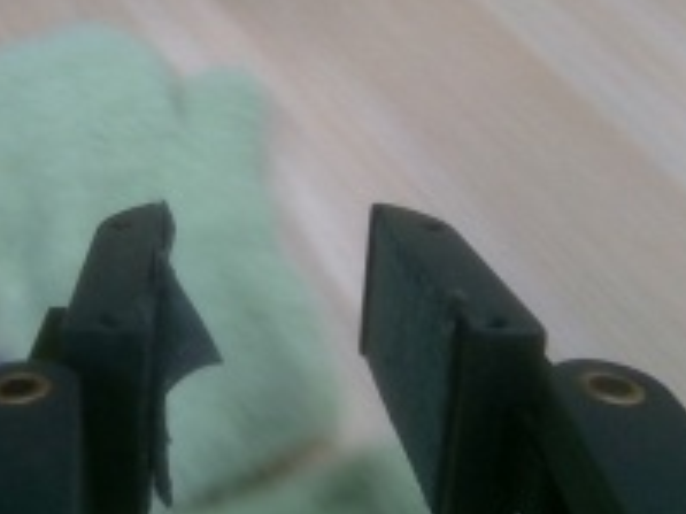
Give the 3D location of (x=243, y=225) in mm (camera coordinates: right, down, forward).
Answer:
(-19, -6, 143)

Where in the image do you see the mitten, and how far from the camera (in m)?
(53, 146), 0.137 m

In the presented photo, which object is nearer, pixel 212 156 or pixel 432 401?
pixel 432 401

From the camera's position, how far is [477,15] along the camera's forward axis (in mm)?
207

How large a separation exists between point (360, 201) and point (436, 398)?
10.1cm

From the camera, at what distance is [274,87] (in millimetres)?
190

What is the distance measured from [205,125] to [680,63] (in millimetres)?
124

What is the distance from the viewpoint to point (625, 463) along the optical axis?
0.07 metres

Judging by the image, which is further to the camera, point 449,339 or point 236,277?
point 236,277

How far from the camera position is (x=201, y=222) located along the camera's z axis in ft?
0.46

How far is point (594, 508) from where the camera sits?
6.3 cm

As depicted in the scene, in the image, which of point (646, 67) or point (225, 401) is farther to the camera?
point (646, 67)

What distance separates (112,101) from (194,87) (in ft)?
0.12

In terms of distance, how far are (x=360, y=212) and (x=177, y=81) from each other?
58mm

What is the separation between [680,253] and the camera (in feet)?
0.59

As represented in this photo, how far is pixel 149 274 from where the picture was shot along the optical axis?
77 millimetres

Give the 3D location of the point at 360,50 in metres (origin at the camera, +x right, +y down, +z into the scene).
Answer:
(0.004, -0.054, 0.198)

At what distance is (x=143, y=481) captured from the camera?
7.0 centimetres
